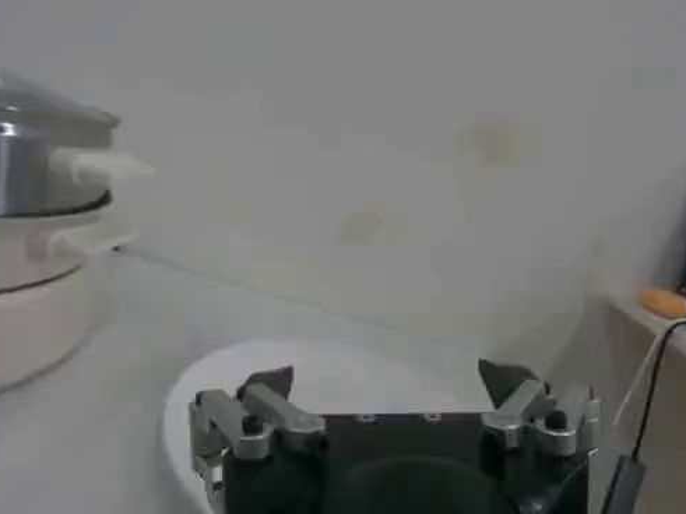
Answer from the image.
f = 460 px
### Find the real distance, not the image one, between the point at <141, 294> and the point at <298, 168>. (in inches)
About 10.9 in, straight-line.

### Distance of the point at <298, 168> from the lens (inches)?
It's roughly 26.7 in from the lens.

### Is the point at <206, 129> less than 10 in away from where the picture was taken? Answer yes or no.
no

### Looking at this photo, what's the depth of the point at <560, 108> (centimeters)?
The depth is 63.1 cm.

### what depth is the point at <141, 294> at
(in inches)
24.0 in, roughly.

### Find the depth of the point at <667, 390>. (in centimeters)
Maybe 51.3 cm.

